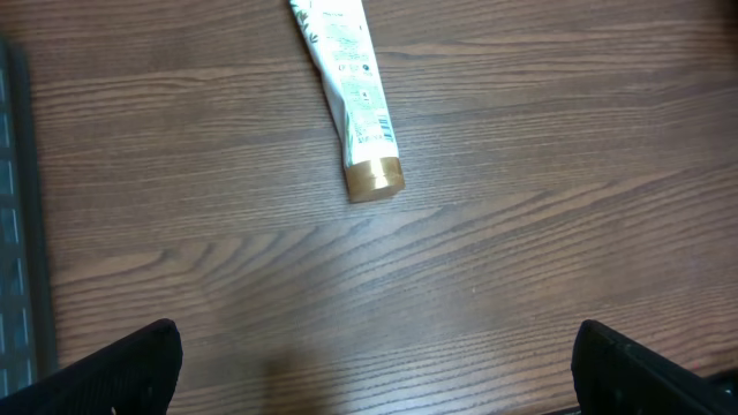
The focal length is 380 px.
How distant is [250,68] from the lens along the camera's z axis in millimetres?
349

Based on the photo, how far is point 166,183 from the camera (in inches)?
13.06

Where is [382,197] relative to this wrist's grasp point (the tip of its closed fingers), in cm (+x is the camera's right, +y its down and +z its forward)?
(1.1, -4.3, 24.2)

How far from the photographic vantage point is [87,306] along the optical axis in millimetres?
316

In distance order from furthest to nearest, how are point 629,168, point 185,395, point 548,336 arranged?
1. point 629,168
2. point 548,336
3. point 185,395

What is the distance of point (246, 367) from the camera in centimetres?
32.6

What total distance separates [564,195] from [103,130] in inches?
17.18

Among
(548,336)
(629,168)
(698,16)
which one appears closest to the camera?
(548,336)

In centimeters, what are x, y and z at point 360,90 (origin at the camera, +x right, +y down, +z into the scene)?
(-0.9, -10.0, 31.6)

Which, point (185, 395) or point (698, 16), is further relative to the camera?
point (698, 16)

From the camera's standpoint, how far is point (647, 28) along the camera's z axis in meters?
0.398

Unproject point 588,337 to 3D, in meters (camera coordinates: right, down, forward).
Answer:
(0.050, 0.029, 0.085)

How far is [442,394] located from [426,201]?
179 millimetres

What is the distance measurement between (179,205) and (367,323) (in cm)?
19.8

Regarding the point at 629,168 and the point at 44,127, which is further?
the point at 629,168

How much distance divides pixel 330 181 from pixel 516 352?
238 millimetres

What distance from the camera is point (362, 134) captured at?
305mm

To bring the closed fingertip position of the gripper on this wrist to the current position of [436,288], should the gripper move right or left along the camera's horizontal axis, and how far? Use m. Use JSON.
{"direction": "right", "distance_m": 0.062}

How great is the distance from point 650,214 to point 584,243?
0.265ft

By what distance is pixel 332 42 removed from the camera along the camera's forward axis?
0.321 metres

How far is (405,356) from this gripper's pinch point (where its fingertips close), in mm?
268

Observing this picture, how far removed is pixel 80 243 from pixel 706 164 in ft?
2.012

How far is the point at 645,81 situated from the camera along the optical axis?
15.42 inches

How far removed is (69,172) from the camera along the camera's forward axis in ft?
1.063

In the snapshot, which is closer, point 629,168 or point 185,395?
point 185,395

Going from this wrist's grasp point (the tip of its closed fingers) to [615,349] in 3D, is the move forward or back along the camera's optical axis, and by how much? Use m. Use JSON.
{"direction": "back", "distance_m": 0.020}

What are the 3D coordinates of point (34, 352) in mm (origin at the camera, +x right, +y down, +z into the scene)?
(-254, 108, 279)
